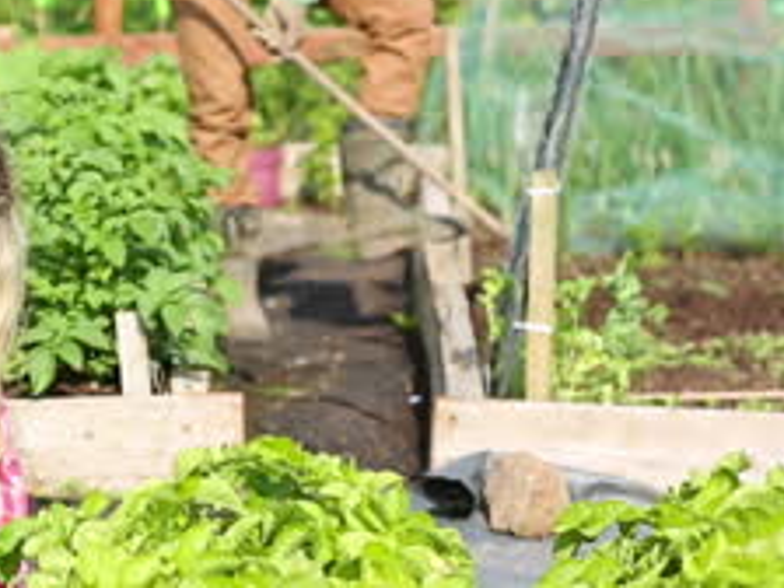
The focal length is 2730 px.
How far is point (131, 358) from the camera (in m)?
5.297
